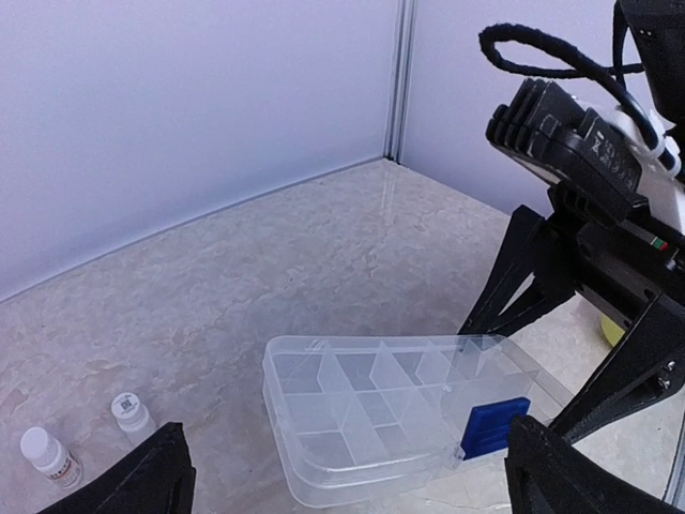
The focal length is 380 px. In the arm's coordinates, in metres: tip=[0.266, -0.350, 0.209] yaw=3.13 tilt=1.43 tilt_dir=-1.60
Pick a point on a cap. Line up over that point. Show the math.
Cap: at (39, 444)
Going straight down, the gripper lands at: (346, 455)
Gap right in the image ≈ -0.224 m
Gap up in the image ≈ 0.035 m
Image right, in the arm's axes = (cos(yaw), sin(yaw)) = (cos(3.13), sin(3.13)) = (-1.000, 0.012)
Image up, in the arm's axes = (-sin(yaw), cos(yaw)) = (-0.012, -1.000)
Move = gap right * image right + gap up * image up = -0.224 * (-1.000, 0.012) + 0.035 * (-0.012, -1.000) = (0.224, -0.038) m
New position = tip + move = (0.266, -0.350) + (0.224, -0.038) = (0.490, -0.388) m
Distance to move = sqrt(0.224^2 + (-0.038)^2) = 0.227 m
Lined up before the move (within 0.02 m)? 0.227 >= 0.02, so no
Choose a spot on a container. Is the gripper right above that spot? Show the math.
Container: at (369, 412)
Going straight down, the gripper lands at: (346, 455)
Gap right in the image ≈ 0.009 m
Gap up in the image ≈ 0.019 m
Image right, in the arm's axes = (cos(yaw), sin(yaw)) = (cos(3.13), sin(3.13)) = (-1.000, 0.012)
Image up, in the arm's axes = (-sin(yaw), cos(yaw)) = (-0.012, -1.000)
Move = gap right * image right + gap up * image up = 0.009 * (-1.000, 0.012) + 0.019 * (-0.012, -1.000) = (-0.009, -0.019) m
New position = tip + move = (0.266, -0.350) + (-0.009, -0.019) = (0.257, -0.369) m
Distance to move = sqrt((-0.009)^2 + (-0.019)^2) = 0.021 m
Lined up (within 0.02 m)? 0.021 >= 0.02, so no
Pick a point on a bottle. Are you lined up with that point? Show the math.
Bottle: at (134, 420)
Going straight down, the gripper lands at: (346, 455)
Gap right in the image ≈ -0.156 m
Gap up in the image ≈ 0.085 m
Image right, in the arm's axes = (cos(yaw), sin(yaw)) = (cos(3.13), sin(3.13)) = (-1.000, 0.012)
Image up, in the arm's axes = (-sin(yaw), cos(yaw)) = (-0.012, -1.000)
Move = gap right * image right + gap up * image up = -0.156 * (-1.000, 0.012) + 0.085 * (-0.012, -1.000) = (0.155, -0.087) m
New position = tip + move = (0.266, -0.350) + (0.155, -0.087) = (0.421, -0.437) m
Distance to move = sqrt(0.155^2 + (-0.087)^2) = 0.178 m
Lined up (within 0.02 m)? 0.178 >= 0.02, so no
